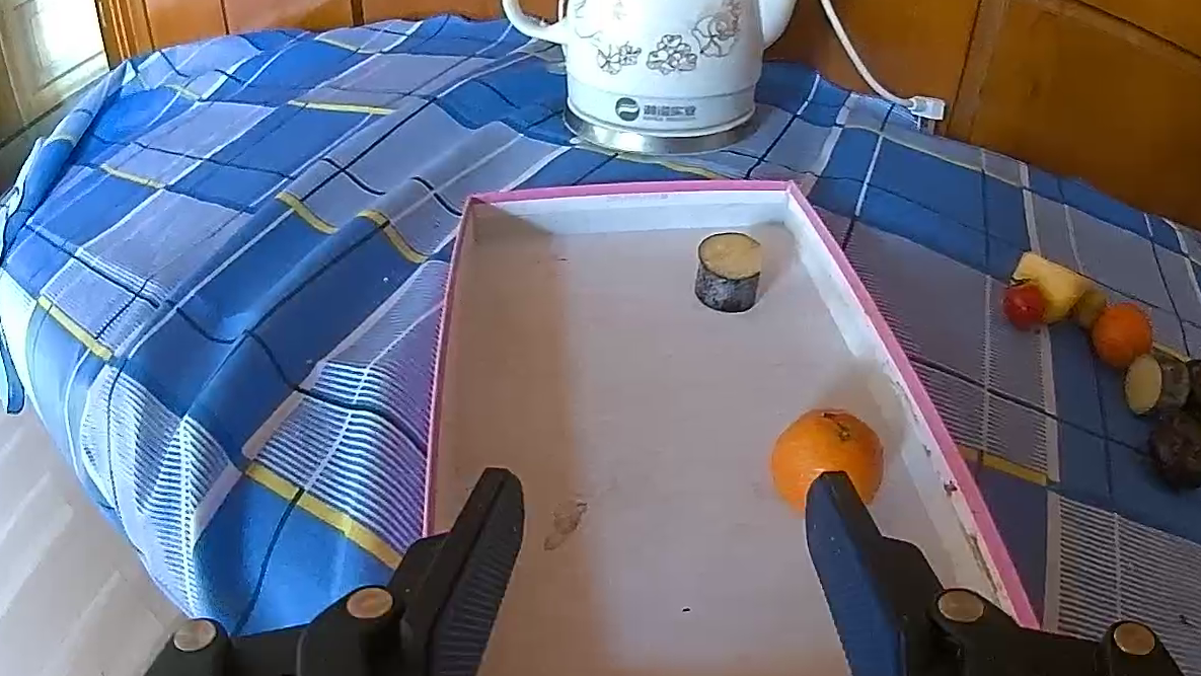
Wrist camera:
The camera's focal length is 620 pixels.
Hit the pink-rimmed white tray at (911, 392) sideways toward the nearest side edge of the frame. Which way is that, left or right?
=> right
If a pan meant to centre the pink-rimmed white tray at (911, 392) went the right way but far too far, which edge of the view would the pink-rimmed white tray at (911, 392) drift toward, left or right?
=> left
